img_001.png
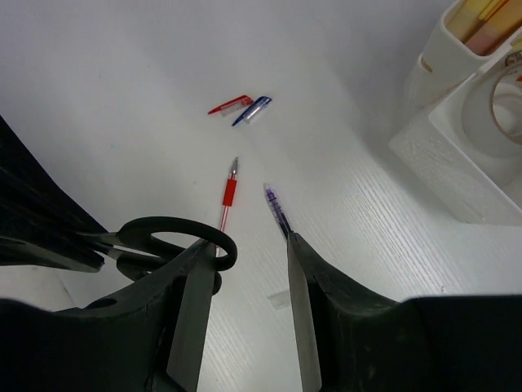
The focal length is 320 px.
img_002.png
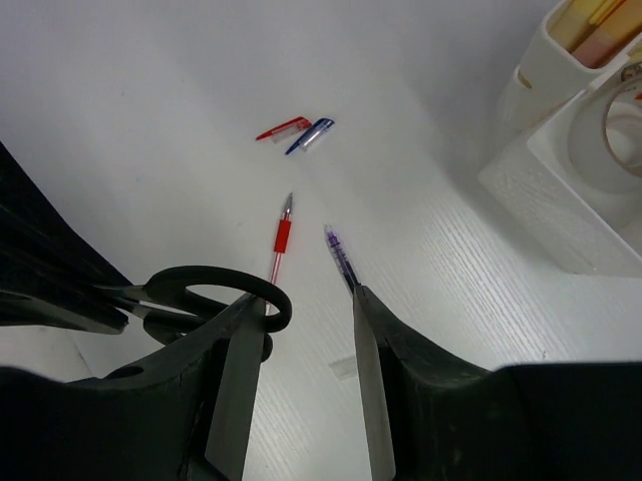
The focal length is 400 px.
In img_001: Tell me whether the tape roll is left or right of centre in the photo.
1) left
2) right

2

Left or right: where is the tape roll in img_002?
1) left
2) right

2

